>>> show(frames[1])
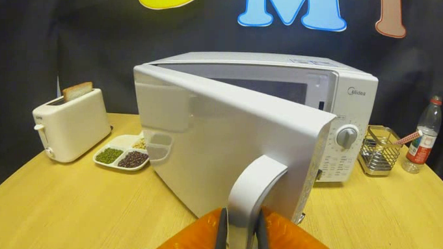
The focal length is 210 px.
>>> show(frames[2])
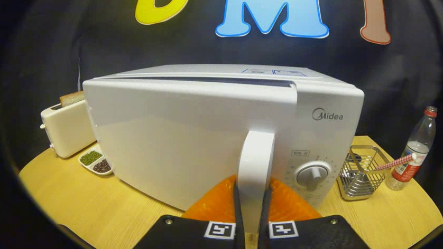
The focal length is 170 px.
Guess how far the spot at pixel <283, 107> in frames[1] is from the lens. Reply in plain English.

The depth at the spot at pixel <283, 107> in frames[1] is 5.0 inches.

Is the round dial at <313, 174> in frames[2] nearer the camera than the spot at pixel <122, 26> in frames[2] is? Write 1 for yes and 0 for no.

1

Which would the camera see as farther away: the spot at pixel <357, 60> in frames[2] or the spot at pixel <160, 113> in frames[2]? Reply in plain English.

Between the spot at pixel <160, 113> in frames[2] and the spot at pixel <357, 60> in frames[2], the one that lies farther from the camera is the spot at pixel <357, 60> in frames[2].

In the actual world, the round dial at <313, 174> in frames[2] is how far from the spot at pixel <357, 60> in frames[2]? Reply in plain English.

The vector from the round dial at <313, 174> in frames[2] to the spot at pixel <357, 60> in frames[2] has a length of 18.8 inches.

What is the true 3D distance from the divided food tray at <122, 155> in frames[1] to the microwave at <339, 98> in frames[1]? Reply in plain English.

Going straight from the divided food tray at <122, 155> in frames[1] to the microwave at <339, 98> in frames[1] covers 18.8 inches.

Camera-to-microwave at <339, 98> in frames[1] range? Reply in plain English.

The z-distance from the camera to the microwave at <339, 98> in frames[1] is 10.9 inches.

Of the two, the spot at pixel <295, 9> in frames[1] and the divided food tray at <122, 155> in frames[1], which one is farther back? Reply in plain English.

Of the spot at pixel <295, 9> in frames[1] and the divided food tray at <122, 155> in frames[1], the more distant from the viewpoint is the spot at pixel <295, 9> in frames[1].

